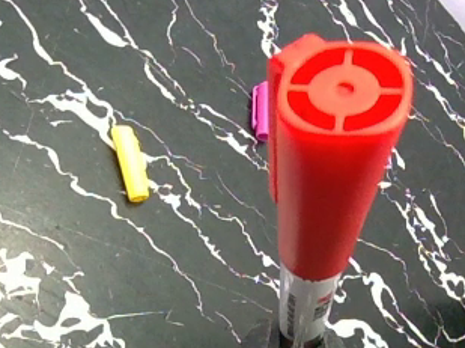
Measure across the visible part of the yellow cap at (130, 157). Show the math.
Real size ~ 4.4 cm
Endpoints: (122, 125), (141, 199)
Size in the image = sqrt((141 - 122)**2 + (199 - 125)**2) = 76 px
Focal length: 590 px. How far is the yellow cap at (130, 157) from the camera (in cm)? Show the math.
Depth = focal length * real size / size in the image = 590 * 4.4 / 76 = 34.2 cm
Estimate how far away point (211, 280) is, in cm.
34.2
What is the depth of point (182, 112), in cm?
36.5
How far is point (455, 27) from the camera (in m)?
0.60
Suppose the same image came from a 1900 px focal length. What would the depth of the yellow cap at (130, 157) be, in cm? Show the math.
Depth = focal length * real size / size in the image = 1900 * 4.4 / 76 = 110.0 cm
